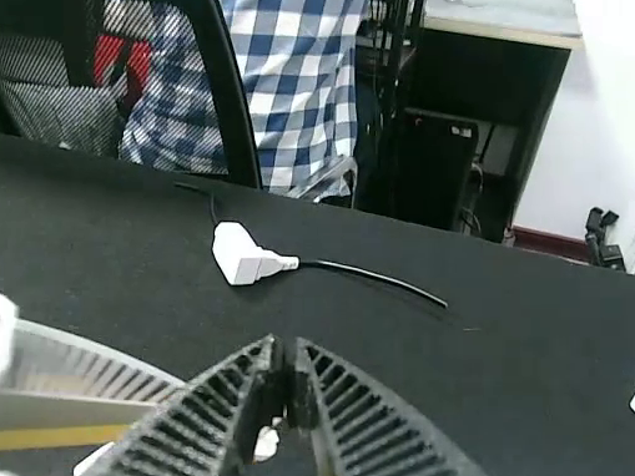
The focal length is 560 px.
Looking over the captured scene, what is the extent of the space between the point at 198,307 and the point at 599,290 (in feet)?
0.96

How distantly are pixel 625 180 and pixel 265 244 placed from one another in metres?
1.39

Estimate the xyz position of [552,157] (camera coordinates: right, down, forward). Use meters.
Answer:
(0.671, -0.230, 1.636)

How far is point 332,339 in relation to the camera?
36.2cm

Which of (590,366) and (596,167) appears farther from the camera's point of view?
(596,167)

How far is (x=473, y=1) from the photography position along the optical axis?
58.99 inches

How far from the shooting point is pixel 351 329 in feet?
1.22

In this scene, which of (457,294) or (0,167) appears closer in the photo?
(457,294)

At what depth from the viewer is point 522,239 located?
1.73 meters

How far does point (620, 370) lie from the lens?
35.8 centimetres

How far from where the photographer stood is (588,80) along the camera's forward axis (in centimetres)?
148.9

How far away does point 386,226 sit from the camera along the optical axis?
0.47 metres

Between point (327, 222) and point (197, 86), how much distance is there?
0.28 metres

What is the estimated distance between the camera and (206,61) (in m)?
0.60

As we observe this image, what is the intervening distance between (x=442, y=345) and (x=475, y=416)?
5.5 centimetres

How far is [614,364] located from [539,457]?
10.0 centimetres

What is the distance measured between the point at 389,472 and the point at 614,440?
285mm

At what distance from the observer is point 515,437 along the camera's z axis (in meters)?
0.31

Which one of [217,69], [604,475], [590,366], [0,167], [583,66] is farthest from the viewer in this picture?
[583,66]

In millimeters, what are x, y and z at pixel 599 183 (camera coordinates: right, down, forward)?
(773, -149, 1568)

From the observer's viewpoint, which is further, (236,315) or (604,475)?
(236,315)

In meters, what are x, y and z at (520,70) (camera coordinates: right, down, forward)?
(0.530, -0.437, 1.495)

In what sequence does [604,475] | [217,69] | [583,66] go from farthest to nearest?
[583,66]
[217,69]
[604,475]
